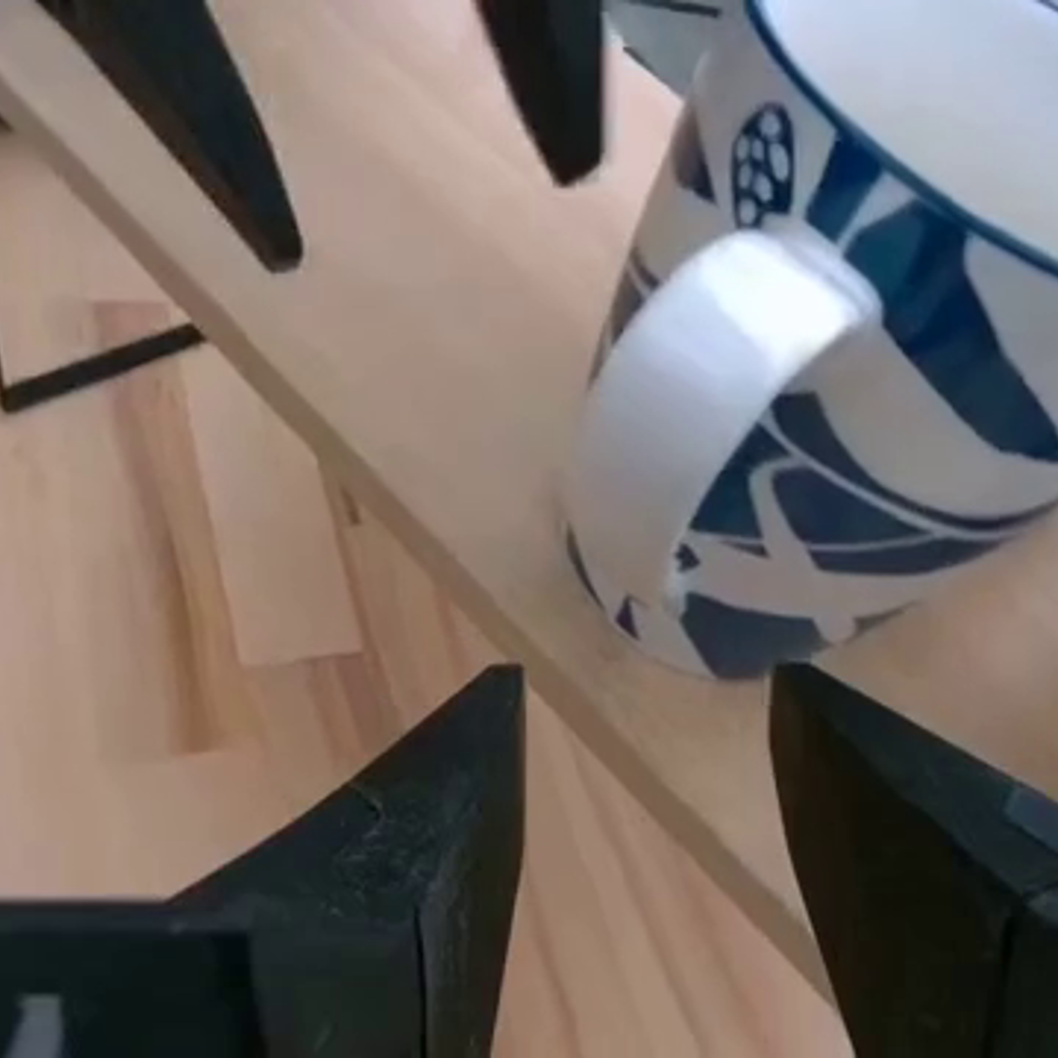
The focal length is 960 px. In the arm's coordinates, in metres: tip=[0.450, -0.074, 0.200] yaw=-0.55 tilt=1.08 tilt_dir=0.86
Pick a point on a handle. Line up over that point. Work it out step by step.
Handle: at (709, 386)
Going straight down, the gripper lands: below the picture
Gap right in the picture: about -0.001 m
Gap up in the picture: about 0.029 m
Picture right, in the arm's axes = (cos(yaw), sin(yaw)) = (cos(-0.55), sin(-0.55)) = (0.853, -0.523)
Picture up, in the arm's axes = (-sin(yaw), cos(yaw)) = (0.523, 0.853)
Move = gap right * picture right + gap up * picture up = -0.001 * (0.853, -0.523) + 0.029 * (0.523, 0.853) = (0.014, 0.025) m
Goal = tip + move = (0.450, -0.074) + (0.014, 0.025) = (0.464, -0.049) m
Distance to move = sqrt(0.014^2 + 0.025^2) = 0.029 m
Lined up before the move (within 0.02 m)? 0.029 >= 0.02, so no
